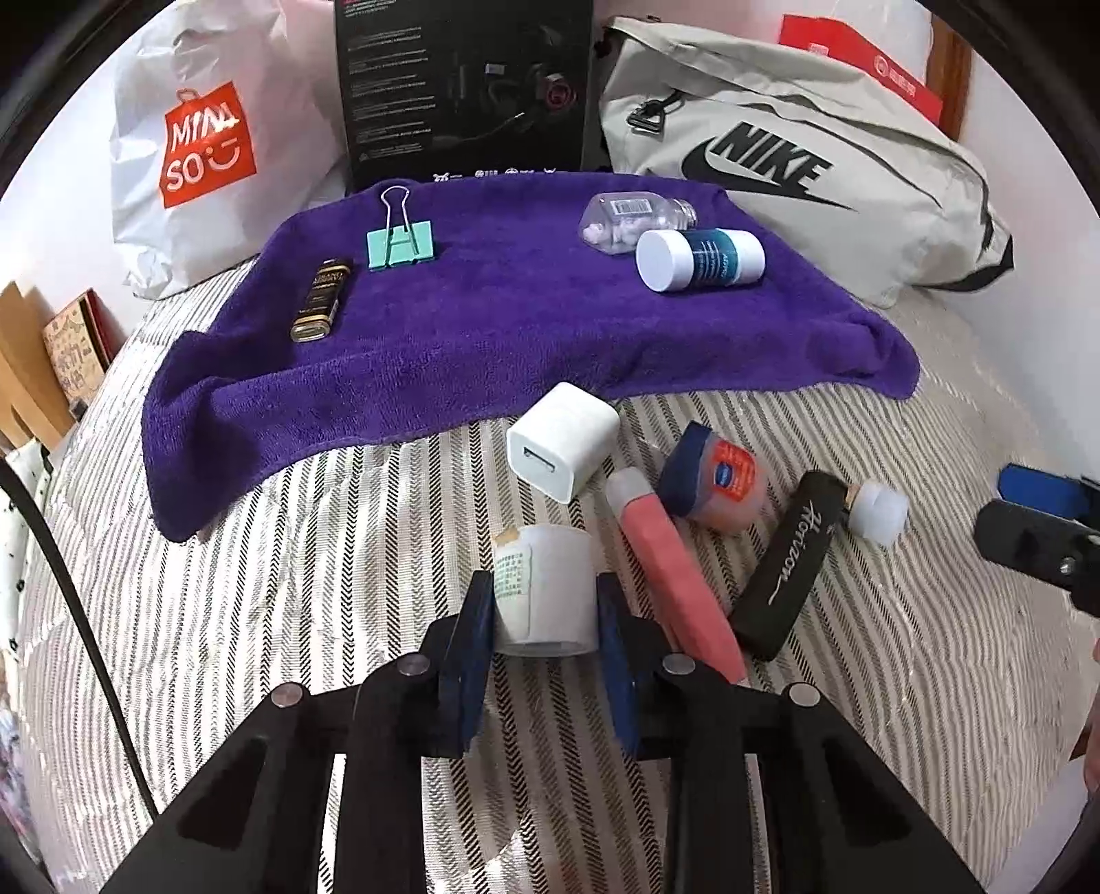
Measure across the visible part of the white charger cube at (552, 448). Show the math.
True size ≈ 3.7 cm
Edge pixels: (526, 481), (596, 397)
Size in pixels = √((596 − 526)² + (481 − 397)²) = 109 px
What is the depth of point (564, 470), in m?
0.128
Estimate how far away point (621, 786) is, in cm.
9.2
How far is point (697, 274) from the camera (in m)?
0.197
